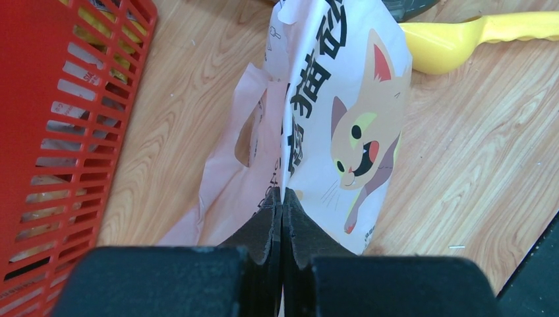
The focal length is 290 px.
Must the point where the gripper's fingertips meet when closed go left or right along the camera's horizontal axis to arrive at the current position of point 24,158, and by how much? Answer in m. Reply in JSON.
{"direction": "left", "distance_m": 0.189}

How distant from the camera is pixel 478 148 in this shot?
0.281m

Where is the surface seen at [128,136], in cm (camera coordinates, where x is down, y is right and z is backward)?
(-2.9, -18.2, -33.0)

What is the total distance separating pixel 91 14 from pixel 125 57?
5.4 centimetres

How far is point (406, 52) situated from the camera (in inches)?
7.26

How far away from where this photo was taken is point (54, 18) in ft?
0.661

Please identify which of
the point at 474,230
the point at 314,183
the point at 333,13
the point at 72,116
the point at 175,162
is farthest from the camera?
the point at 175,162

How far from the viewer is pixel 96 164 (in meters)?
0.289

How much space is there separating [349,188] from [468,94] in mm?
190

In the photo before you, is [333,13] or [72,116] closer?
[333,13]

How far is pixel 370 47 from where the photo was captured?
161 mm

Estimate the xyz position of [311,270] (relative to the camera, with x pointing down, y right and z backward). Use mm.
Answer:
(14, 3, -36)

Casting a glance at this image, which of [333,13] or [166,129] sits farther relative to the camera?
[166,129]

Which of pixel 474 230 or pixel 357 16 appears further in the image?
pixel 474 230

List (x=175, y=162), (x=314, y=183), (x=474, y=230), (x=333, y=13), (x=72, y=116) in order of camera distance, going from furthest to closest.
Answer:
(x=175, y=162) > (x=474, y=230) > (x=72, y=116) > (x=314, y=183) > (x=333, y=13)

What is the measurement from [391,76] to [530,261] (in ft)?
0.790

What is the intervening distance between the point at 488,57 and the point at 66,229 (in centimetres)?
44.4

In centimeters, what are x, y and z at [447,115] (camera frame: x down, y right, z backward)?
(-4.6, 16.5, -28.6)

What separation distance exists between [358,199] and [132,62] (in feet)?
0.874

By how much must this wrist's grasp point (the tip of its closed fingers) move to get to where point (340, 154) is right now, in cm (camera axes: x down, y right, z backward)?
(-2.1, 3.6, -2.9)

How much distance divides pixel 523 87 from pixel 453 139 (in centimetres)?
8.3

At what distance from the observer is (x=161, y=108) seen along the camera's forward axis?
1.068ft

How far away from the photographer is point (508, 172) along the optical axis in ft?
0.908

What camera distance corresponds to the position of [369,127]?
0.625ft

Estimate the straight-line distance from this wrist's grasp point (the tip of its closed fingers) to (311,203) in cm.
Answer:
2.4

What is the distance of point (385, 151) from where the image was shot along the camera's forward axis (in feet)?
0.701

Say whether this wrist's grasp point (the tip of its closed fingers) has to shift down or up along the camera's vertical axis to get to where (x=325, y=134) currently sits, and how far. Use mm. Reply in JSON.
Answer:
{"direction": "up", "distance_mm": 33}
